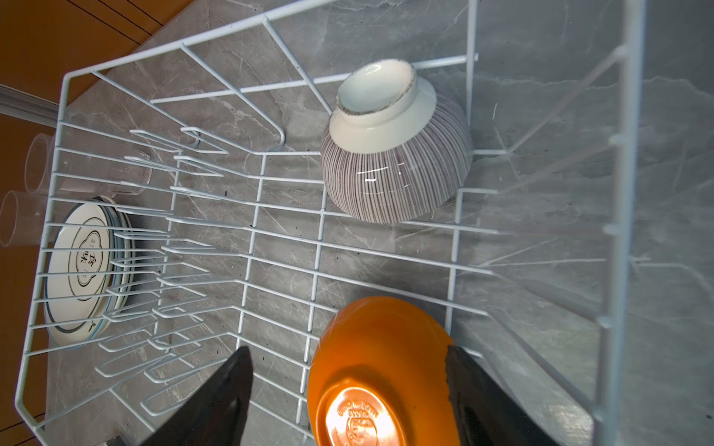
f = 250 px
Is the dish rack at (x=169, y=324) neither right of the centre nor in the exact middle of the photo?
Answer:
Yes
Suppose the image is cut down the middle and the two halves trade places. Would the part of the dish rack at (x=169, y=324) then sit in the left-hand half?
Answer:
No
